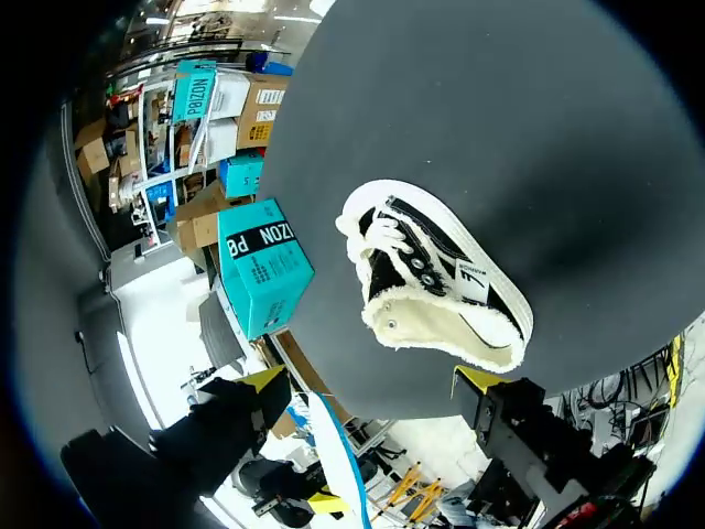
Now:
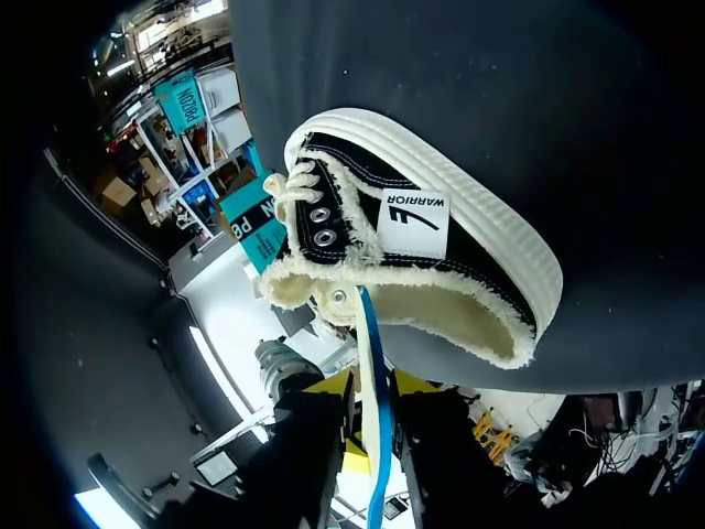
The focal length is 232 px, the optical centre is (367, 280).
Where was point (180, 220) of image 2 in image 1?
[135, 215]
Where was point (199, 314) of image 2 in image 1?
[128, 322]
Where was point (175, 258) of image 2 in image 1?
[118, 253]
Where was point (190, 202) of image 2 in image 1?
[150, 199]
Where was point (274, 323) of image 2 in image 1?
[202, 351]
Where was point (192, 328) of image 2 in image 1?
[119, 334]
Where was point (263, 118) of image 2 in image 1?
[295, 149]
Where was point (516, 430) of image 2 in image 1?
[445, 482]
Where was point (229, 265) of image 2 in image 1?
[169, 279]
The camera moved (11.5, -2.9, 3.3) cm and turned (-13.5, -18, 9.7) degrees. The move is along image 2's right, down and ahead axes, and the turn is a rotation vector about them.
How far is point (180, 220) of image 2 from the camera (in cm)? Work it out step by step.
Same point in image 1: (135, 215)
Lens distortion: too large to triangulate
Depth ≈ 210.4 cm
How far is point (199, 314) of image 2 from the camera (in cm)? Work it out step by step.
Same point in image 1: (128, 322)
Lens distortion: too large to triangulate
Depth ≈ 249.7 cm
